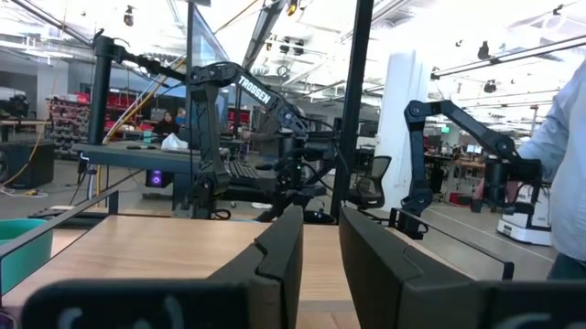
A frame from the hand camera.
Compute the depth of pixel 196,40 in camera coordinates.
Approximately 116.0 cm
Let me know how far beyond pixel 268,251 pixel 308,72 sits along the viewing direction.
Approximately 431.8 cm
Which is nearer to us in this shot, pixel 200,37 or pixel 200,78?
Pixel 200,78
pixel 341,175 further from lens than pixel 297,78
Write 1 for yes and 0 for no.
0
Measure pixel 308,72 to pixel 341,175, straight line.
Approximately 385.1 cm
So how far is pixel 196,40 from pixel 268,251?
Approximately 126.9 cm
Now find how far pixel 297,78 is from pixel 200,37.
Approximately 336.8 cm
